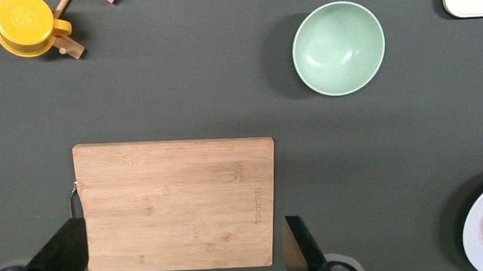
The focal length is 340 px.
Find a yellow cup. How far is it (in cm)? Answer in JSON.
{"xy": [28, 29], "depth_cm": 42.2}
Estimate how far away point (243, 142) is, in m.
0.556
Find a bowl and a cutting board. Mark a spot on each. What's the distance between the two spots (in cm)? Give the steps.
Bowl: pixel (339, 42), depth ≈ 52.8 cm
Cutting board: pixel (168, 205), depth ≈ 57.6 cm
Offset in the image plane ≈ 38.4 cm
Depth offset = 57.6 − 52.8 = 4.8 cm
Distance = √(offset in the image plane² + depth offset²) = √(38.4² + 4.8²) = 38.7 cm
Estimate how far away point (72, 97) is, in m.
0.546
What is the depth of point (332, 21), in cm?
51.5
